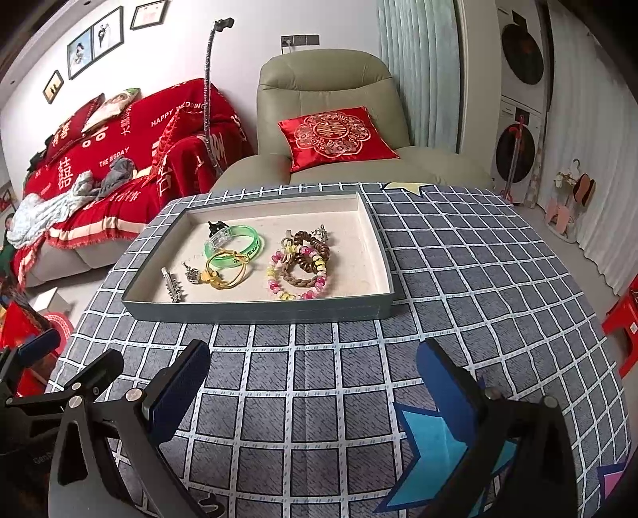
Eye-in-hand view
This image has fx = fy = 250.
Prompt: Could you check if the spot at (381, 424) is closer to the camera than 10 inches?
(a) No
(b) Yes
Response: b

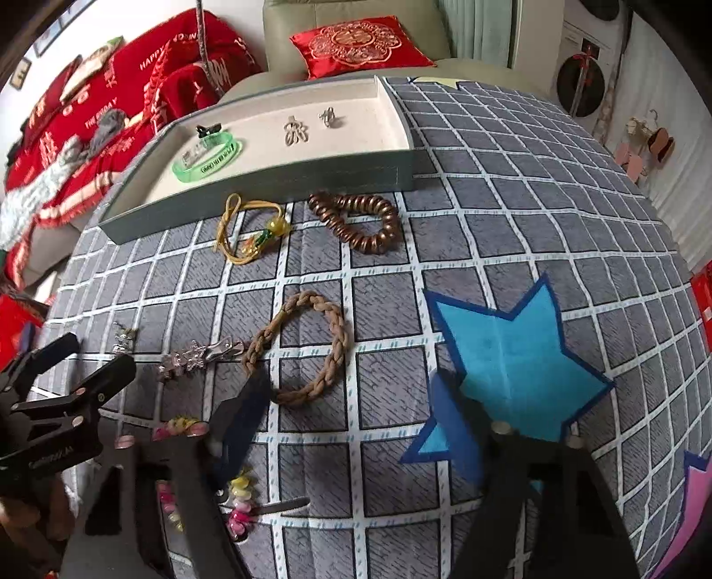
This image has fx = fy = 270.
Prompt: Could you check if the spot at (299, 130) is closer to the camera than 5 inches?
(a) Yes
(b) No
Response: b

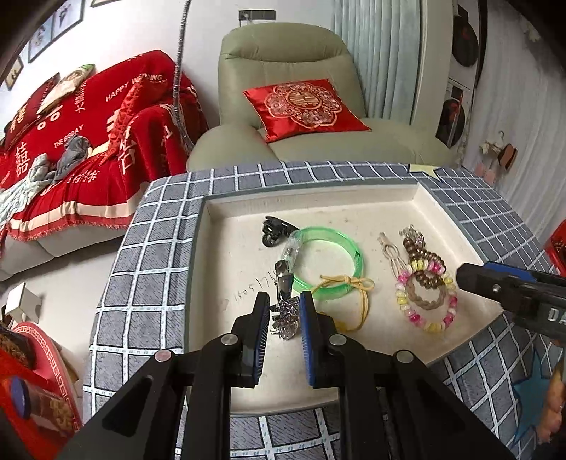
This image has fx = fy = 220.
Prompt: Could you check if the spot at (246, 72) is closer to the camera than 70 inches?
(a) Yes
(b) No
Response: a

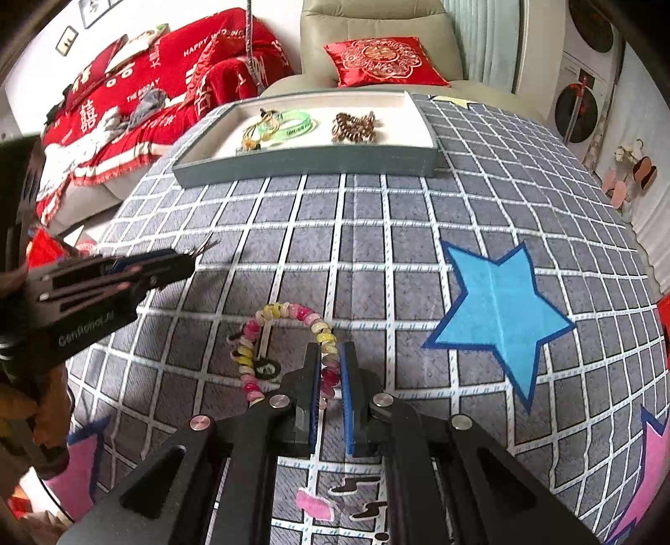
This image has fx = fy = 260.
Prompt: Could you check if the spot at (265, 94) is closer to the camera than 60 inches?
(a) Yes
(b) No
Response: a

